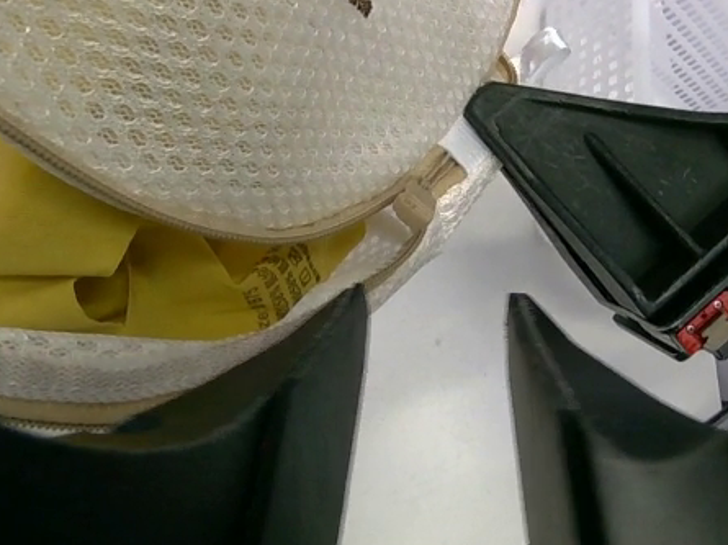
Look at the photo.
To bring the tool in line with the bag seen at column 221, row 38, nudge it left.
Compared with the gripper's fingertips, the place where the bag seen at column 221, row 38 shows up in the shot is higher.
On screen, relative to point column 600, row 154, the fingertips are lower.
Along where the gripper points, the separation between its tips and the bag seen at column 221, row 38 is 0.014 m.
